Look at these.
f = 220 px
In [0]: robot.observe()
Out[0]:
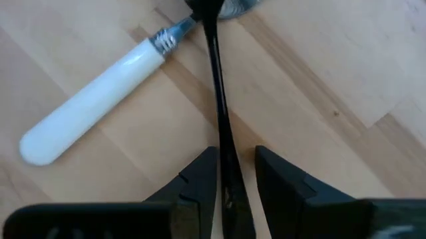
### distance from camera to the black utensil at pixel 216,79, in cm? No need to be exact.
10 centimeters.

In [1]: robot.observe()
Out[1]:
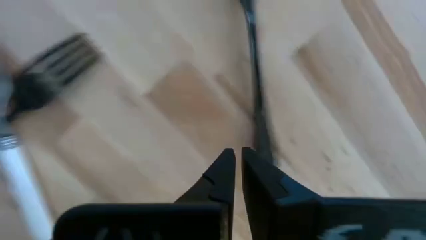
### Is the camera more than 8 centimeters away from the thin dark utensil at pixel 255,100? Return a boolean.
True

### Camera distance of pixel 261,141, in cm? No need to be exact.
16 centimeters.

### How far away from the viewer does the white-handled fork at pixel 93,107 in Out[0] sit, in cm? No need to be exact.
10 centimeters.

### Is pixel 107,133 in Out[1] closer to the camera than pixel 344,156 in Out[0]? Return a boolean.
False

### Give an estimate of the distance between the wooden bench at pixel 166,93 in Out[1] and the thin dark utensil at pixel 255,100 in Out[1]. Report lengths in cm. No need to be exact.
6 centimeters.

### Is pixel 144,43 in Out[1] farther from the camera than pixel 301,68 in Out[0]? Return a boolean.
True

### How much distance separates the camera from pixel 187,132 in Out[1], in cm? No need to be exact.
16 centimeters.

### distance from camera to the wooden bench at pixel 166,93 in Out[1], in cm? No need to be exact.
15 centimeters.

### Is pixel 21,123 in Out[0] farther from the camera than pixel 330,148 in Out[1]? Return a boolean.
False

